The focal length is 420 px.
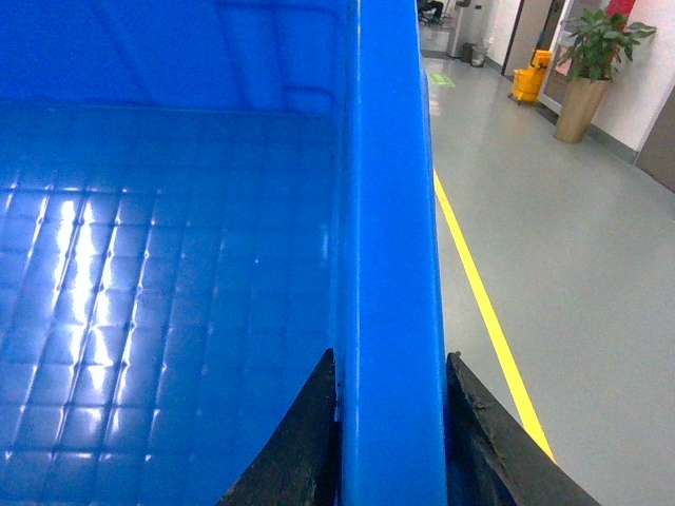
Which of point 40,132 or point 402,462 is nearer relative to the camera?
point 402,462

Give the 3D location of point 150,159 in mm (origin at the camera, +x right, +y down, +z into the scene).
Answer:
(-123, -66, 268)

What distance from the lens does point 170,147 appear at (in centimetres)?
27.2

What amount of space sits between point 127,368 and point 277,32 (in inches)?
7.73

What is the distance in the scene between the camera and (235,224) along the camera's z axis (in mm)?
254

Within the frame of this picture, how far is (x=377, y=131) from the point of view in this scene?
0.295ft

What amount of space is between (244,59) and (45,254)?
0.16 m

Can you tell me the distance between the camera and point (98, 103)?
294 millimetres

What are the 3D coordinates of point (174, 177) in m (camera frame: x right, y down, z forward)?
(-0.106, -0.053, 0.264)

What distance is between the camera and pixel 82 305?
0.23 m

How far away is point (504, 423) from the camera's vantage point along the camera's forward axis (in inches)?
2.88

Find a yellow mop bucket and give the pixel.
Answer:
(533, 80)

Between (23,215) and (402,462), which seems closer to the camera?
(402,462)

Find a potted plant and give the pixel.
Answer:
(592,62)

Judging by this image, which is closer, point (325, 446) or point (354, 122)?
point (325, 446)

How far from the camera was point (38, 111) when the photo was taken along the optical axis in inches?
11.42

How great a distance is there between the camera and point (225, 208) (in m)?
0.26

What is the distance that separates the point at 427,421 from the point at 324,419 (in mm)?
17

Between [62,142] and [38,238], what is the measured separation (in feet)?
0.23
